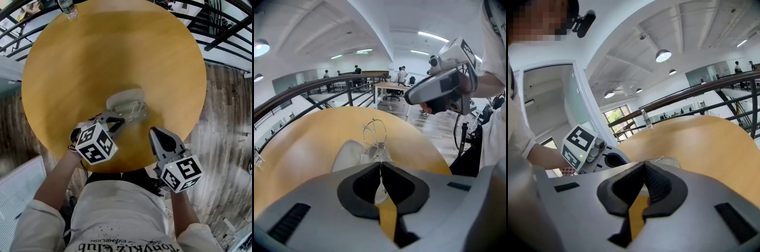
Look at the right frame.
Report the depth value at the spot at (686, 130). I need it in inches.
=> 16.7 in from the camera.
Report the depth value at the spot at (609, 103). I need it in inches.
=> 182.7 in from the camera.
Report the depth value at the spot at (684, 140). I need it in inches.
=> 13.7 in from the camera.
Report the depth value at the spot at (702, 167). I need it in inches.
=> 6.9 in from the camera.
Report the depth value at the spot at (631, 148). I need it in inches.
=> 23.3 in from the camera.
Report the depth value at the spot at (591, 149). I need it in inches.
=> 6.9 in from the camera.
